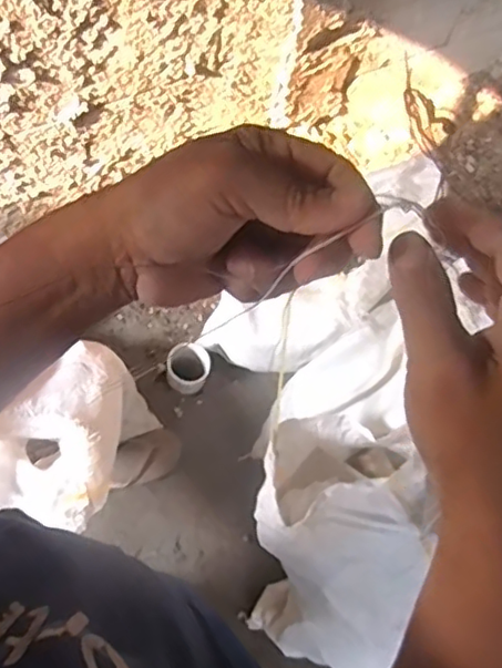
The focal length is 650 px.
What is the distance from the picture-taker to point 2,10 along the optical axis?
3.195 feet

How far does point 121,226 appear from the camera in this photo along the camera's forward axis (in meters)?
0.292

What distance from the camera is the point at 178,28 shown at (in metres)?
1.165

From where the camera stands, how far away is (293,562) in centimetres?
104.9

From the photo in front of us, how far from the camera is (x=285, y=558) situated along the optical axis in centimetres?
105.2

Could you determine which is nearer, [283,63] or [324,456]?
[324,456]

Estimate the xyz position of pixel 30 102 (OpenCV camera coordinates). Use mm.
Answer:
(-397, -414, 1161)

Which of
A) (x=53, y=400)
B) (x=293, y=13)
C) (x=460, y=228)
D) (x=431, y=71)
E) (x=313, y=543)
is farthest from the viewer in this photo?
(x=431, y=71)

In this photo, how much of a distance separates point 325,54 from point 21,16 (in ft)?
2.166

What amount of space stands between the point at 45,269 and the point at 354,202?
146mm

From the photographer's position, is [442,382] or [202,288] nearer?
[442,382]

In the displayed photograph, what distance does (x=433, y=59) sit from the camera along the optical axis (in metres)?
1.612

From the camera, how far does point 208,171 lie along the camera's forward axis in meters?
0.273

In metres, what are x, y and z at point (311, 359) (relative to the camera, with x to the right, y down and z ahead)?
(0.113, 0.050, 1.250)

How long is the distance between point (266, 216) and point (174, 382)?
115.8 cm

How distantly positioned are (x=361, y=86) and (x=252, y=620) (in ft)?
4.211

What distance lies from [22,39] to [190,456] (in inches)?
33.44

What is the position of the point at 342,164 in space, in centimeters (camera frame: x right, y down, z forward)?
(4.0, -7.4, 29.6)

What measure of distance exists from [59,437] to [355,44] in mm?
1016

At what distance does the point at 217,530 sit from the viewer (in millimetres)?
1347

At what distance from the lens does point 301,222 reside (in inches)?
11.05

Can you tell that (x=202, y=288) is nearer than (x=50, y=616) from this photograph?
No

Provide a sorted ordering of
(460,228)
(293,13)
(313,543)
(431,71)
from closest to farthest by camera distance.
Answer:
(460,228) < (313,543) < (293,13) < (431,71)
